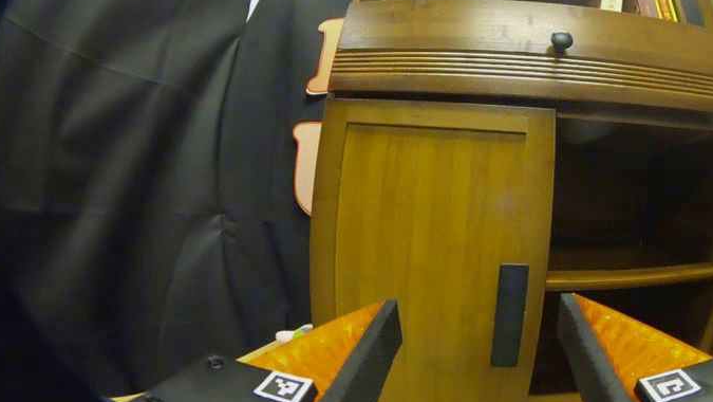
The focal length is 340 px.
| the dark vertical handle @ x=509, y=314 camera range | 30.3 cm |
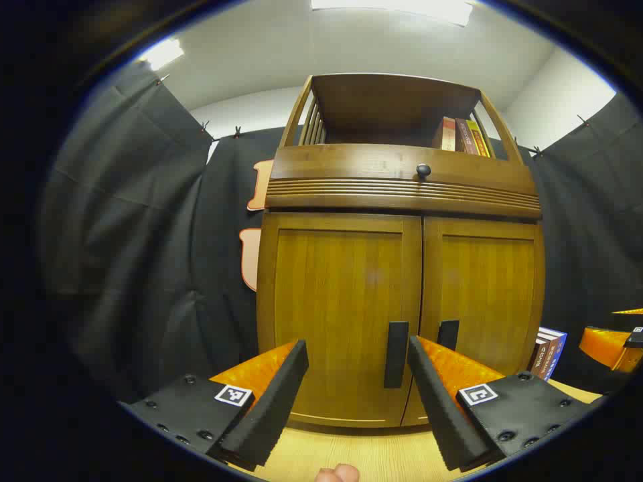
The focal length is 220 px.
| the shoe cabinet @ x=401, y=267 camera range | 32.0 cm |
